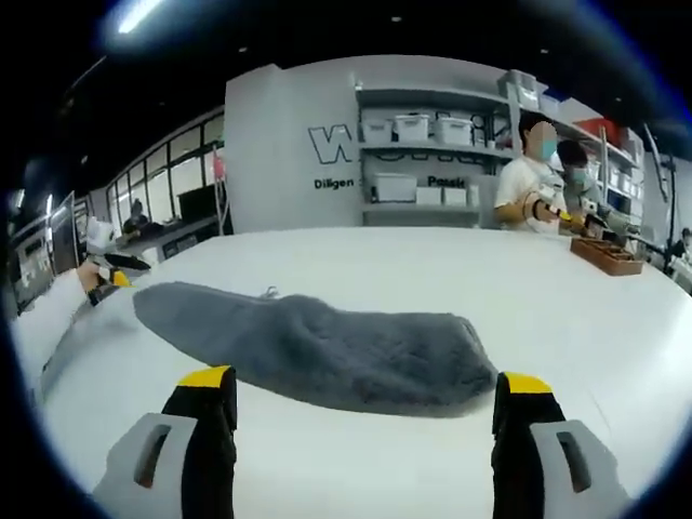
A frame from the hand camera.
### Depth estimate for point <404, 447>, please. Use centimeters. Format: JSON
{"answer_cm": 15.3}

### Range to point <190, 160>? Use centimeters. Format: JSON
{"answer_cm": 288.5}

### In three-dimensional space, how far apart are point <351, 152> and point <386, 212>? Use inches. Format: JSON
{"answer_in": 31.1}

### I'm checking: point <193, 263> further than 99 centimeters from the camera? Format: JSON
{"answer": false}

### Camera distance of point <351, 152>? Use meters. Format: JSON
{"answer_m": 2.338}

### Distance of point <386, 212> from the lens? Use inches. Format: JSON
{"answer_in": 96.8}

